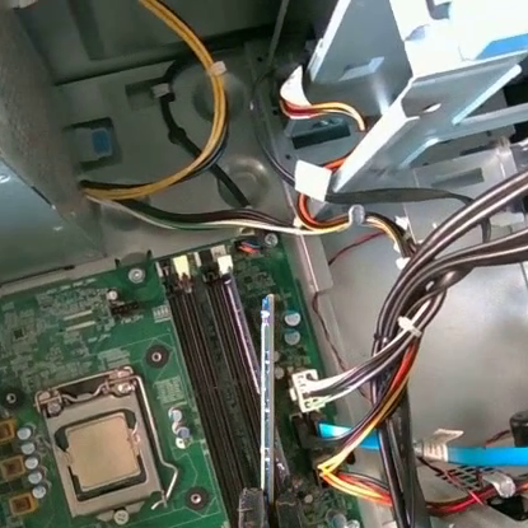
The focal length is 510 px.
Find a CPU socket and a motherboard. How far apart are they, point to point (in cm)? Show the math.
CPU socket: at (98, 416), depth ≈ 25.2 cm
Motherboard: at (45, 431), depth ≈ 25.1 cm
Offset in the image plane ≈ 2.8 cm
Depth offset = 25.2 − 25.1 = 0.1 cm
Total distance = √(offset in the image plane² + depth offset²) = √(2.8² + 0.1²) = 2.8 cm
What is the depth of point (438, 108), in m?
0.16
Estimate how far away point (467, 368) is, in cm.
29.7
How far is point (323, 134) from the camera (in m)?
0.28
